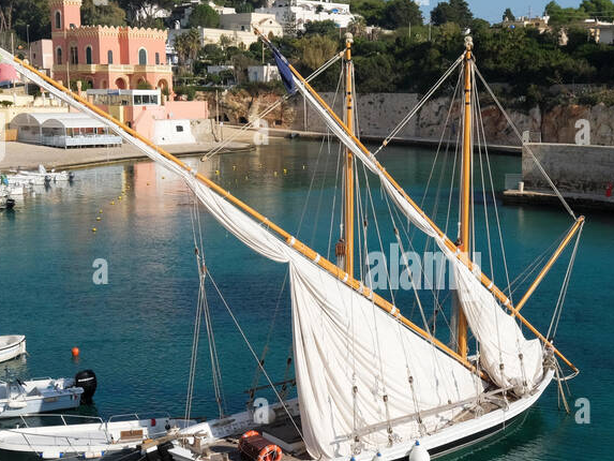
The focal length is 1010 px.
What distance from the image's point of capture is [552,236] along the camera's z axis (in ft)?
160

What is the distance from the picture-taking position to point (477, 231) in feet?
166

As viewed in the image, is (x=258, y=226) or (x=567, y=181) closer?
(x=258, y=226)

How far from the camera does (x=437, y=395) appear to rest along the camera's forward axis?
832 inches

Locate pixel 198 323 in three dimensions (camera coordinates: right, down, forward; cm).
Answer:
(-316, 276, 3008)

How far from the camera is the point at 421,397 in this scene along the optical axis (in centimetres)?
2080

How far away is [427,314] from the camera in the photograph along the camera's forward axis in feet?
102

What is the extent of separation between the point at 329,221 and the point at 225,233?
857 cm

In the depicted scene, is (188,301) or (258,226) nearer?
(258,226)

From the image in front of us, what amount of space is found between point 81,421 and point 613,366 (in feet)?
44.9

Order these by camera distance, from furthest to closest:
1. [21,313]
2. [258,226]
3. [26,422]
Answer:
[21,313] > [26,422] > [258,226]

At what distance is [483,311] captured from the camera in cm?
2223

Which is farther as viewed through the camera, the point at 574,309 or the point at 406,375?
the point at 574,309

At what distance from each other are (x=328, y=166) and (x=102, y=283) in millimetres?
43961

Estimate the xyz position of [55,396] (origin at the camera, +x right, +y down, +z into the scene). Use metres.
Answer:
(-5.63, 3.75, 23.17)

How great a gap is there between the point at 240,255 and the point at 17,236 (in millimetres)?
11305

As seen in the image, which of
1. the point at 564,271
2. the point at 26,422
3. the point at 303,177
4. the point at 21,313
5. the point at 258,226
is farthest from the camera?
the point at 303,177

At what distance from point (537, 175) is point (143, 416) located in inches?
1814

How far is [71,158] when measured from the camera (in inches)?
3033

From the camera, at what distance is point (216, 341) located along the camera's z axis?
95.8ft

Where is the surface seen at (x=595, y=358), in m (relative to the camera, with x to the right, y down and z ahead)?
(7.96, 3.52, 26.99)

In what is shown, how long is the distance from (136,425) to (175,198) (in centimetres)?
4112

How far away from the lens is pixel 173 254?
4240cm
